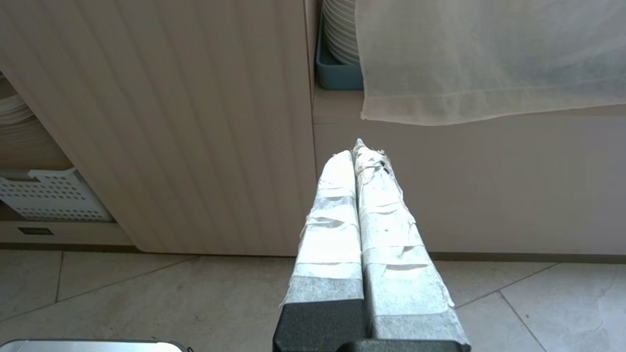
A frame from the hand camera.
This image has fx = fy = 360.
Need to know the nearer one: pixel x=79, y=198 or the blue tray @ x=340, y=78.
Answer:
The blue tray @ x=340, y=78 sits closer.
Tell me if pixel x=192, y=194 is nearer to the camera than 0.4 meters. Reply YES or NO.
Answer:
NO
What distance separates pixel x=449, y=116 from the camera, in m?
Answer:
Maybe 0.473 meters.
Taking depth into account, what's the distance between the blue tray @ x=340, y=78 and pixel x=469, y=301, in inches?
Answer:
Around 20.3 inches, point to point.
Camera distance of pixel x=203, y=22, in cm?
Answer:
I'd estimate 40.1 centimeters.
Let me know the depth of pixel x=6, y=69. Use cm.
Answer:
I'd say 46.8 centimeters.
